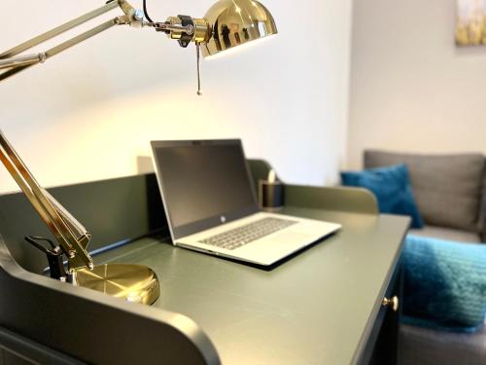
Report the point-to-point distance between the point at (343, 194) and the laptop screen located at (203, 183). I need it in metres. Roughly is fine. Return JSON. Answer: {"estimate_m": 0.4}
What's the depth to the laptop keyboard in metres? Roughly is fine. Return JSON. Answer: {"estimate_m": 1.3}
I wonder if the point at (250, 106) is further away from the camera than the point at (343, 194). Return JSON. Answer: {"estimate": true}
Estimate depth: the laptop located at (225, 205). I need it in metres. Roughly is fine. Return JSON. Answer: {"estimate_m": 1.4}
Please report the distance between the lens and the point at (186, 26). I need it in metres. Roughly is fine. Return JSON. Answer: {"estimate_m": 1.0}
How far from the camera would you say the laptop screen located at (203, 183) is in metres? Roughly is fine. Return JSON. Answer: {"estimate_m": 1.4}
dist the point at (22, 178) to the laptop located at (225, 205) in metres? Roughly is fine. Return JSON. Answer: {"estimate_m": 0.6}
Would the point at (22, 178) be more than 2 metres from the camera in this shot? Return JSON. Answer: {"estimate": false}
